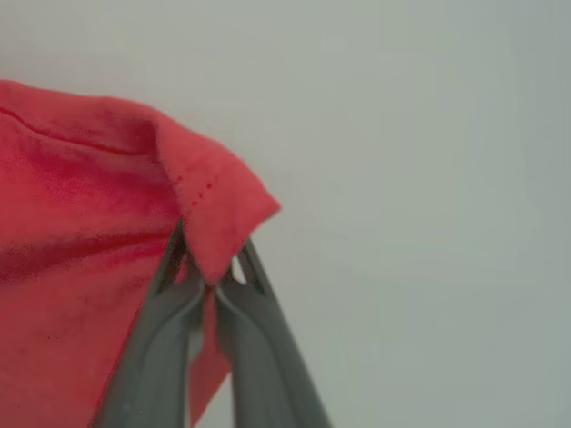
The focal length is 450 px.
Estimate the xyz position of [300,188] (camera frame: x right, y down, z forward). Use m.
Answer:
(0.007, -0.014, 0.236)

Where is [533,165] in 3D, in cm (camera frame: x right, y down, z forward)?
(12.4, -2.5, 25.1)

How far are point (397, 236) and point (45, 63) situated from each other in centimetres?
20.6

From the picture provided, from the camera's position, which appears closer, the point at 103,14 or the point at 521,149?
the point at 103,14

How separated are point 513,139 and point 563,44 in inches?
1.91

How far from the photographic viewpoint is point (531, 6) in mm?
227

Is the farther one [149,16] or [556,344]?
[556,344]

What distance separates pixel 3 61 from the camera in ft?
0.708

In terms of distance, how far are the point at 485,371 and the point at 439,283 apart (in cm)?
6.6

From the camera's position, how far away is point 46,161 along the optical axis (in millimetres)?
165

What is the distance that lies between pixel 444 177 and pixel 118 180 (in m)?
0.163

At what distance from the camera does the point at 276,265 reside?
0.258m

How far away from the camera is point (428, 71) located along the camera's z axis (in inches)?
9.25

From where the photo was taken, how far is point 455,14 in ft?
0.749

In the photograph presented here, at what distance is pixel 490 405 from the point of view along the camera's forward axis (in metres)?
0.290

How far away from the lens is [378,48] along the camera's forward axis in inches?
9.01

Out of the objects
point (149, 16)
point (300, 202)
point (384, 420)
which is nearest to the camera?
point (149, 16)

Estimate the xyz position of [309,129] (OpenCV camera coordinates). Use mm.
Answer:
(11, -42, 223)

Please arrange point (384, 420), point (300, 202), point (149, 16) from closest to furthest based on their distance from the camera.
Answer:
point (149, 16), point (300, 202), point (384, 420)

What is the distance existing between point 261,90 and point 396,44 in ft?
0.234

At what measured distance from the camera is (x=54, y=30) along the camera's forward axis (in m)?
0.207

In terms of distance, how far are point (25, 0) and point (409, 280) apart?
247 millimetres

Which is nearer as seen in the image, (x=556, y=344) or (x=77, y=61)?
(x=77, y=61)
